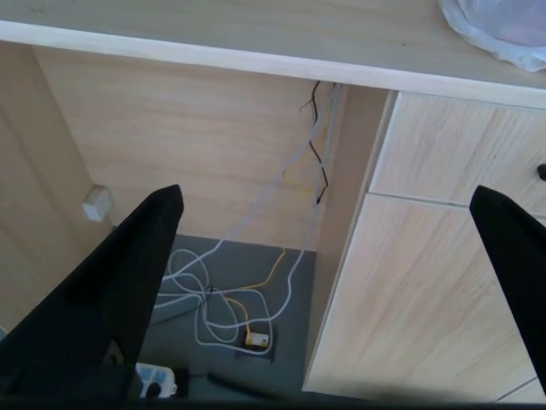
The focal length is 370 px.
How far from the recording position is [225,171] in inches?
41.83

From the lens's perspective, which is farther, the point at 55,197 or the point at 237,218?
the point at 237,218

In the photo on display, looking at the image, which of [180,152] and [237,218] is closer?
[180,152]

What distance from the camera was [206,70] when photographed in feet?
2.777

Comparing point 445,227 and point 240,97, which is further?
point 240,97

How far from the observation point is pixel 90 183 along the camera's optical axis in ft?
3.810

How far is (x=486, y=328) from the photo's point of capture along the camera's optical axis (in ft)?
1.968

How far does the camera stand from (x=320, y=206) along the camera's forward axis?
1102mm

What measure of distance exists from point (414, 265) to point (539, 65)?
11.07 inches

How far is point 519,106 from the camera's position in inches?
12.23

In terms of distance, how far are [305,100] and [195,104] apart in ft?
0.863

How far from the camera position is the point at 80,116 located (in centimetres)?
100.0

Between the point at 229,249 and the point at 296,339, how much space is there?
1.217ft

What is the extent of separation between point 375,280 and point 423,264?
2.97 inches

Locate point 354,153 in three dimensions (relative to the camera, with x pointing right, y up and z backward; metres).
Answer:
(0.115, 0.072, -0.524)

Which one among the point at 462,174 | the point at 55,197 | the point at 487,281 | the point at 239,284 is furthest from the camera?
the point at 239,284

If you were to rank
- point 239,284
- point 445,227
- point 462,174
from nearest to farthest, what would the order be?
point 462,174 → point 445,227 → point 239,284

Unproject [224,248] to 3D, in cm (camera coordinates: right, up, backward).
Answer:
(-15.7, -14.9, -128.0)

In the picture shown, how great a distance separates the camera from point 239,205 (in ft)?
3.798

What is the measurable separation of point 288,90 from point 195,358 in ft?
2.494

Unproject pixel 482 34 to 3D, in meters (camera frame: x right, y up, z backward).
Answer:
(0.191, 0.155, -0.331)

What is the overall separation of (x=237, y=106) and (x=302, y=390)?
74.0 cm

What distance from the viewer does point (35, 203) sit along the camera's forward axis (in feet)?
3.147
